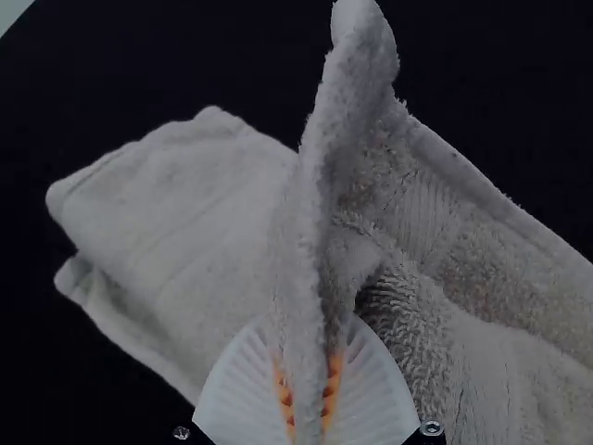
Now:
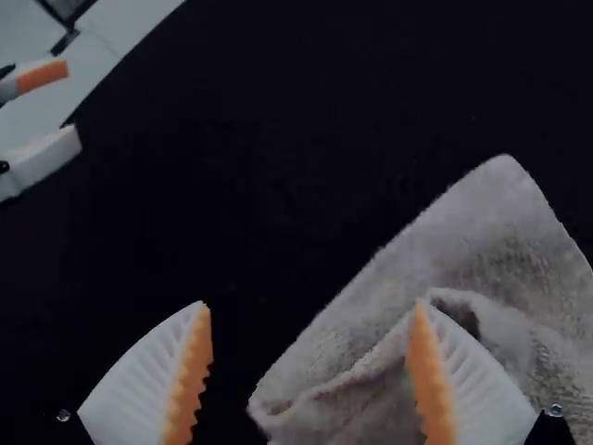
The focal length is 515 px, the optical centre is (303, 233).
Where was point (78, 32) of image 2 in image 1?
out of view
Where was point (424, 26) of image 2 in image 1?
out of view
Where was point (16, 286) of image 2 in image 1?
out of view
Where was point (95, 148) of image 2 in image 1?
out of view
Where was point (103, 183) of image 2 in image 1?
out of view
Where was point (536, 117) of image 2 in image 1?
out of view
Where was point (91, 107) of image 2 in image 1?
out of view
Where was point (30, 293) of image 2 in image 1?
out of view
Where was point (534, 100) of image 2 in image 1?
out of view
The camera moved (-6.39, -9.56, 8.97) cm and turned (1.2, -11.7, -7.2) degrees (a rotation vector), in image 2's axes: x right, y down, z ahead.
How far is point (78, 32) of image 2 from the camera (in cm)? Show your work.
Same point in image 1: out of view, so can't triangulate
Estimated depth ≈ 57.5 cm
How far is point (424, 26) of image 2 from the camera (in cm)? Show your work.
Same point in image 1: out of view, so can't triangulate
Estimated depth ≈ 30.0 cm
